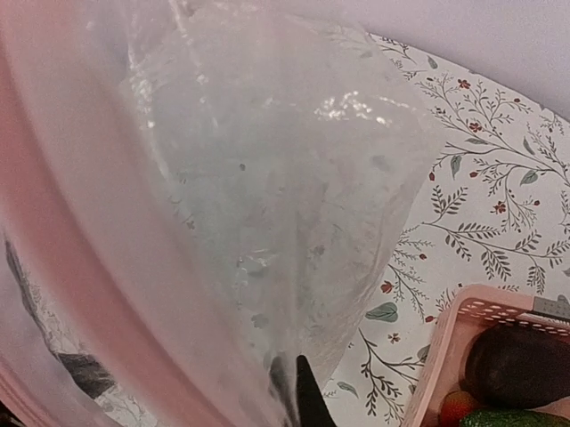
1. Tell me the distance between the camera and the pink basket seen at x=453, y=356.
Approximately 22.8cm.
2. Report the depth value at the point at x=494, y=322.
Approximately 21.4cm.
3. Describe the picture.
A close-up view shows a clear plastic bag with a blurry pink edge over a white surface with a floral print, with a pink basket of produce-like items at the lower right.
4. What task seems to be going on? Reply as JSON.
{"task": "handling a clear plastic bag with a gripper"}
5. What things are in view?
A clear plastic bag with a blurry pink edge, a floral-patterned surface, dark gripper tips, and a pink basket holding a dark rounded item, a green item and something red.
